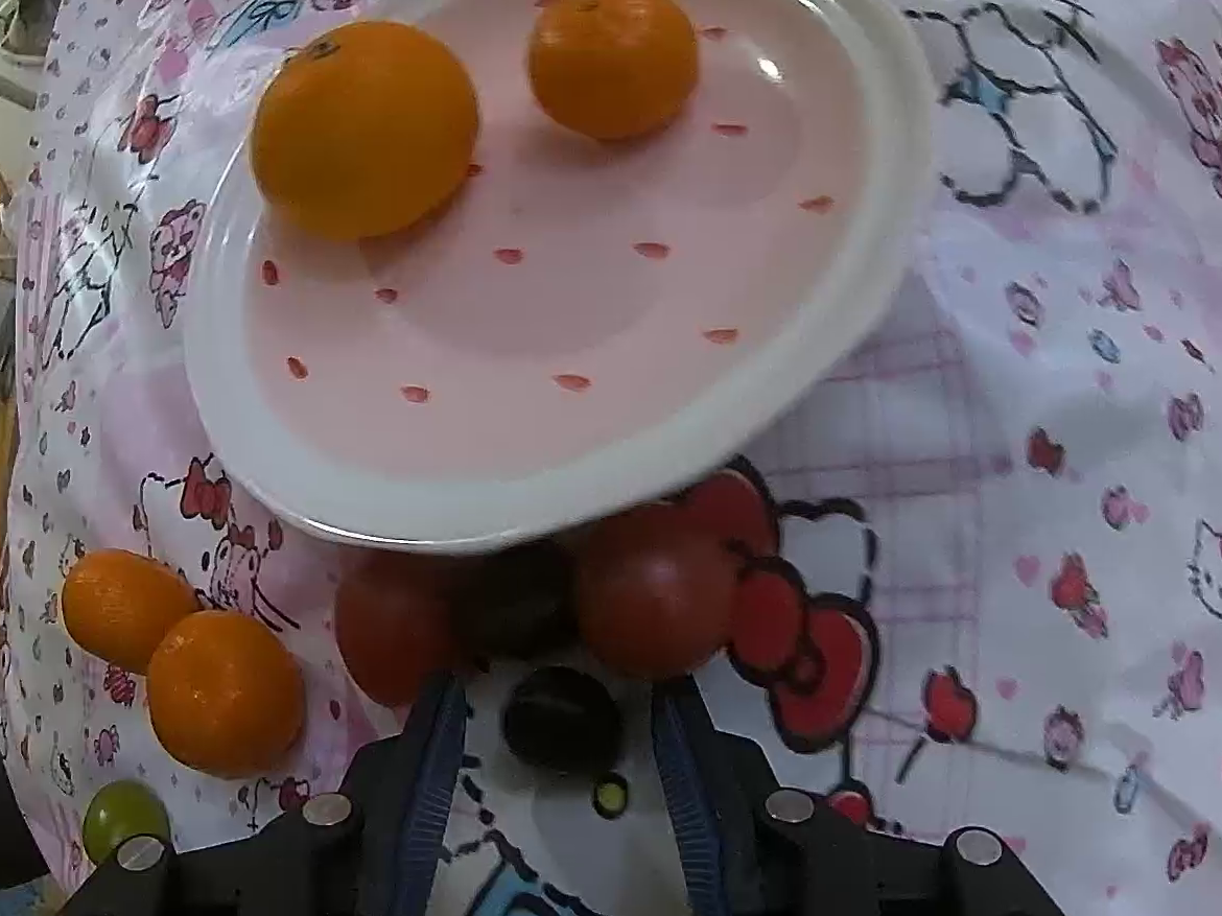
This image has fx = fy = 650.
If a sheet slid horizontally across the camera's lens and covered the dark grape at (561, 720) before the green grape at (125, 819), which side did it come in from, right or left?
Answer:
right
Camera's view: is rightward or leftward the way to push the dark grape at (561, 720) so it ends up touching the green grape at (125, 819)?
Answer:
leftward
